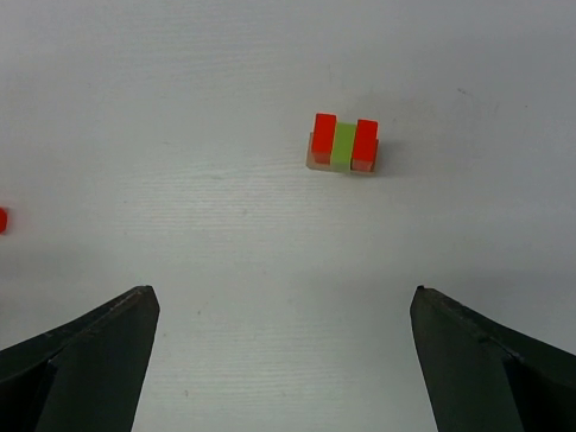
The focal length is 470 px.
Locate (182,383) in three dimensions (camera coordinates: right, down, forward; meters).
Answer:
(-0.087, 0.138, 0.377)

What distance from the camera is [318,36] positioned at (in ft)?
1.21

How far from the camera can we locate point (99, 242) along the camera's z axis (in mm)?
389

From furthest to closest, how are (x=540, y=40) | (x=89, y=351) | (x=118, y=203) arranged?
(x=118, y=203) → (x=540, y=40) → (x=89, y=351)

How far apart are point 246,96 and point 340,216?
0.396 feet

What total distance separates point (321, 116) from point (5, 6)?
1.032 feet

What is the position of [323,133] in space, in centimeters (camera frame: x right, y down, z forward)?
(2.2, -5.1, 29.2)

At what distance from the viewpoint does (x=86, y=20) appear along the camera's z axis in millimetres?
395

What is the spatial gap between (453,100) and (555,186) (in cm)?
9.7

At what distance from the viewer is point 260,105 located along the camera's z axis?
0.37 meters

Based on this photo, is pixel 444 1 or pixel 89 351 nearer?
pixel 89 351

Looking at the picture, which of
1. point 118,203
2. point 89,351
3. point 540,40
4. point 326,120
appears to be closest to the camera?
point 89,351

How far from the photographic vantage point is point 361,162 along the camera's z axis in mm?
293

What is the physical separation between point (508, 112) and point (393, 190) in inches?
3.96

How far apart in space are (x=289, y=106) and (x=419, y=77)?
0.10 m

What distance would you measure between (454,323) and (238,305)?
0.28m

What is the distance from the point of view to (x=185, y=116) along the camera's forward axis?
0.38 metres

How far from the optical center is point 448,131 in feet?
1.16

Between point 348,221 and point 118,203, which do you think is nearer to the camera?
point 348,221

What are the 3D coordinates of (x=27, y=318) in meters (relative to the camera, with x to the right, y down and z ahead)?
(-0.226, 0.089, 0.397)

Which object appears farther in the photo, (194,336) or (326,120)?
(194,336)

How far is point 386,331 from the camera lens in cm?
35.5

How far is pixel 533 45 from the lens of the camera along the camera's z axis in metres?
0.34
